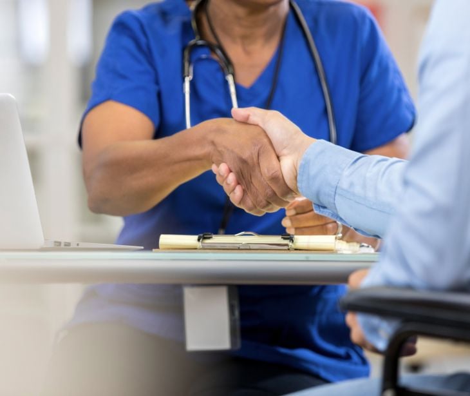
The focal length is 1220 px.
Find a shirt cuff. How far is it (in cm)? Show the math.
Position in the image: (323, 172)
Edges: (313, 202), (332, 144)
Span in pixels = sqrt((332 - 313)**2 + (202 - 144)**2) = 61 px
Real span ~ 6.7 cm
Depth = focal length * real span / span in pixels = 1220 * 6.7 / 61 = 134.0 cm
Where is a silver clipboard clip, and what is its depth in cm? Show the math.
Position in the image: (246, 244)
Edges: (197, 240), (293, 242)
Span in pixels = sqrt((293 - 197)**2 + (242 - 240)**2) = 96 px
Real span ~ 10.5 cm
Depth = focal length * real span / span in pixels = 1220 * 10.5 / 96 = 133.4 cm
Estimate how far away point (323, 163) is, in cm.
133.2
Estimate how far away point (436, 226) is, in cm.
97.8
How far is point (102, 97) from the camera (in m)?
1.700
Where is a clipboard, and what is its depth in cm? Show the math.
Position in the image: (259, 243)
Edges: (159, 241), (373, 249)
Span in pixels = sqrt((373 - 159)**2 + (249 - 241)**2) = 214 px
Real span ~ 23.7 cm
Depth = focal length * real span / span in pixels = 1220 * 23.7 / 214 = 135.1 cm
